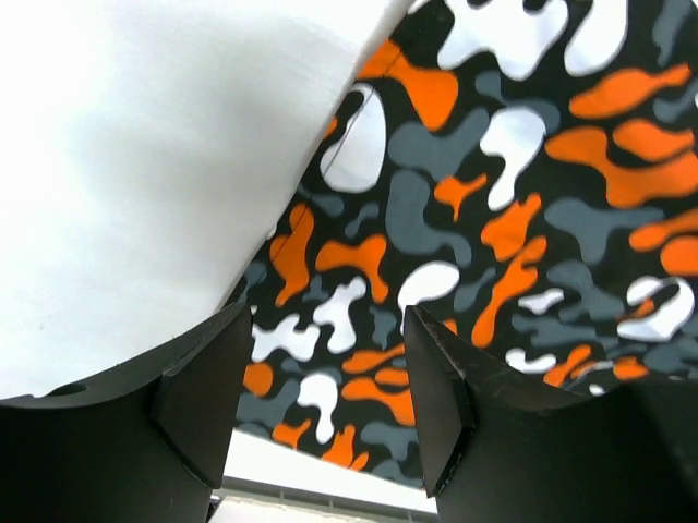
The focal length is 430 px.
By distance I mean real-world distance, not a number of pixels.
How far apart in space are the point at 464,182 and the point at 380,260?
0.207ft

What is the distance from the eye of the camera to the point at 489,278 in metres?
0.254

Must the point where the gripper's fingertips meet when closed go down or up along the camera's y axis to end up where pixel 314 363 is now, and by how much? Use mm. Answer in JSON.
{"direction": "down", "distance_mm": 50}

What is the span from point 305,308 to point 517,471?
21.2 cm

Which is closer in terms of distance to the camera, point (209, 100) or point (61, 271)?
point (209, 100)

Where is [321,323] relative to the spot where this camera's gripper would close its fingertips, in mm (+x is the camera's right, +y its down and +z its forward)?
(-7, 20, 123)

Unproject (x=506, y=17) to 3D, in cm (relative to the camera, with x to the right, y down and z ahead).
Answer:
(6.9, -10.3, 17.6)

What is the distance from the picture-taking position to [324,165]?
0.210 metres

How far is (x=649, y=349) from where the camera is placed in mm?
287

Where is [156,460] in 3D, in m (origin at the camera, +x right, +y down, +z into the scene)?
(-0.033, 0.035, 0.077)

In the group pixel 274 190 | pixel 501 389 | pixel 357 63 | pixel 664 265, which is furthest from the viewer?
pixel 664 265

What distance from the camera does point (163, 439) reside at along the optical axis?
0.263ft

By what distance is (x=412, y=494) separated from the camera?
413 millimetres

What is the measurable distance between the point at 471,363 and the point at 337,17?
15.1 cm

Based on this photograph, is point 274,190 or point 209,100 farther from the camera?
point 274,190

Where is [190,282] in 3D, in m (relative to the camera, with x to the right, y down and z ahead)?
(-0.088, 0.010, 0.250)

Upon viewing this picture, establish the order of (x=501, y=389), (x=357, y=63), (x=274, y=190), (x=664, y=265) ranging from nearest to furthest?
(x=501, y=389)
(x=357, y=63)
(x=274, y=190)
(x=664, y=265)

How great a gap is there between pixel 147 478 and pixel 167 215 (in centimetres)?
17.2

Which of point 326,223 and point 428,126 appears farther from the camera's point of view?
point 326,223

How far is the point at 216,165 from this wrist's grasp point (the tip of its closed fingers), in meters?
0.104

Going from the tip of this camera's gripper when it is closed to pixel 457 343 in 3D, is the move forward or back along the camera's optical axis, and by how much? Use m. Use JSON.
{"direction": "back", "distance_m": 0.045}

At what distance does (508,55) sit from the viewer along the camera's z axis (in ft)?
0.603

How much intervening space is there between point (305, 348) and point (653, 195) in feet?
0.722

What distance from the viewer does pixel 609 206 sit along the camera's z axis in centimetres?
23.1

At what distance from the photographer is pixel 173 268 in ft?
0.799

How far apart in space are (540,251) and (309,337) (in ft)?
0.491

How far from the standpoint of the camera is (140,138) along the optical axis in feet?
0.654
